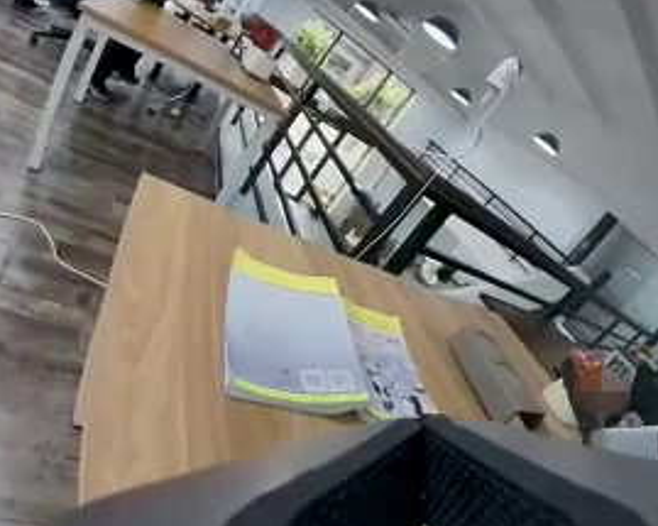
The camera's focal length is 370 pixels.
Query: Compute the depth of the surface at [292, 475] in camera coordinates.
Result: The depth is 8.2 centimeters.
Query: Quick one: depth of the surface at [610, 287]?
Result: 494.3 centimeters, roughly.
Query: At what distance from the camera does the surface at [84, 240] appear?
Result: Its depth is about 144.8 centimeters.
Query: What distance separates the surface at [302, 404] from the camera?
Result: 44.3 centimeters from the camera.
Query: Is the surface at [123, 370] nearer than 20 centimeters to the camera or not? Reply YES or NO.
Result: NO
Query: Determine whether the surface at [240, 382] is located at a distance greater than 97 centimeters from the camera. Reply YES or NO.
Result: NO
